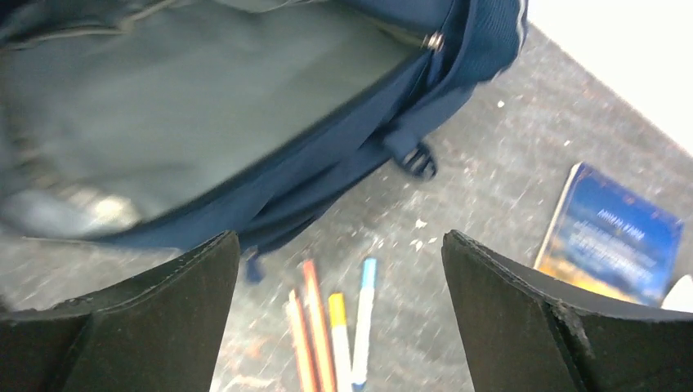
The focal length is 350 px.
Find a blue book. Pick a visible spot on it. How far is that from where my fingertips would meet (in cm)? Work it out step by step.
Where the fingertips would meet: at (340, 237), depth ≈ 15.0 cm
Blue book: at (610, 247), depth ≈ 40.5 cm
Forward = object depth − fingertip depth = 40.5 − 15.0 = 25.5 cm
Right of the fingertips ≈ 30.9 cm
Down from the fingertips ≈ 4.1 cm
Straight-line distance = √(forward² + right² + down²) = √(25.5² + 30.9² + 4.1²) = 40.3 cm
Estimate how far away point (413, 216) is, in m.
0.40
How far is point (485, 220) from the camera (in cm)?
40.5
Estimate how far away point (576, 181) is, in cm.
42.8
